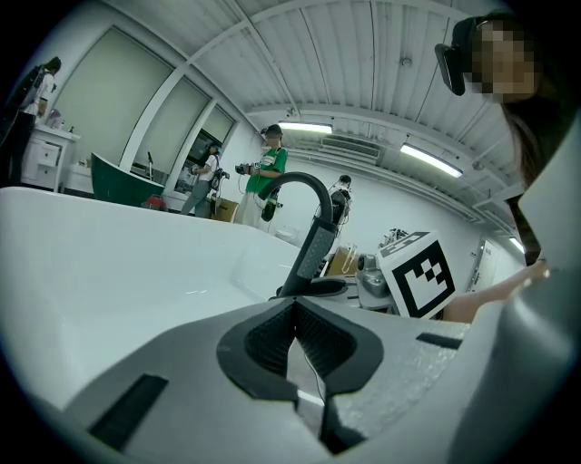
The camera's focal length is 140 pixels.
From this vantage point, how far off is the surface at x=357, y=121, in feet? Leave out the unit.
6.7
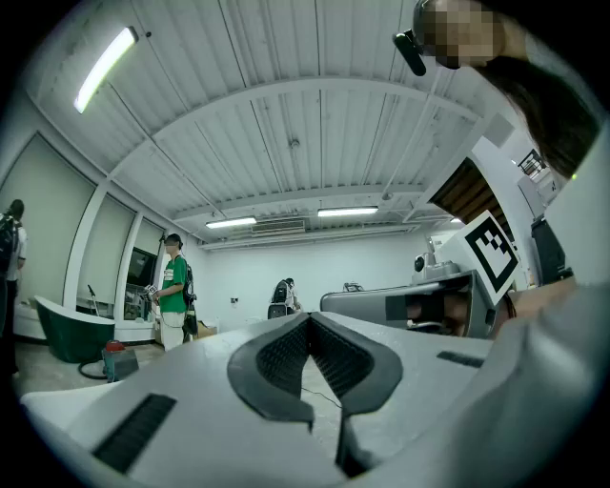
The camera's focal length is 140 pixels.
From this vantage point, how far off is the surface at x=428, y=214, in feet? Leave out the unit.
10.7
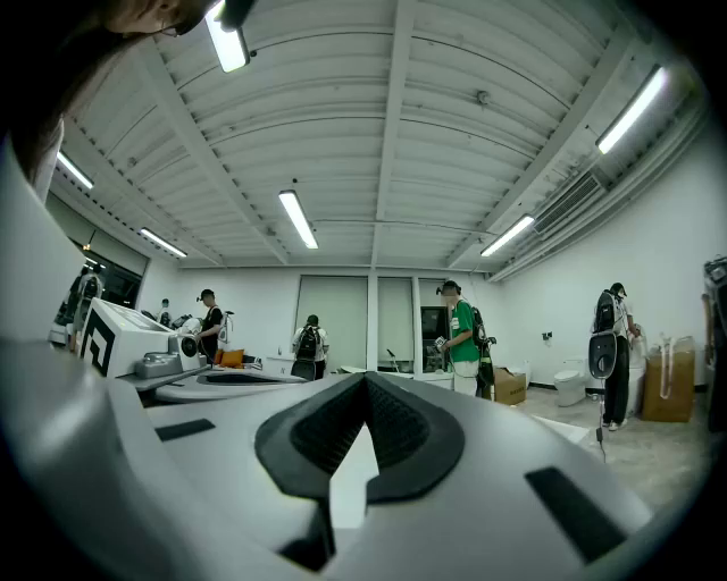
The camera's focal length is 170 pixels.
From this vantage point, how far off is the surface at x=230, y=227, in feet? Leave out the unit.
8.7
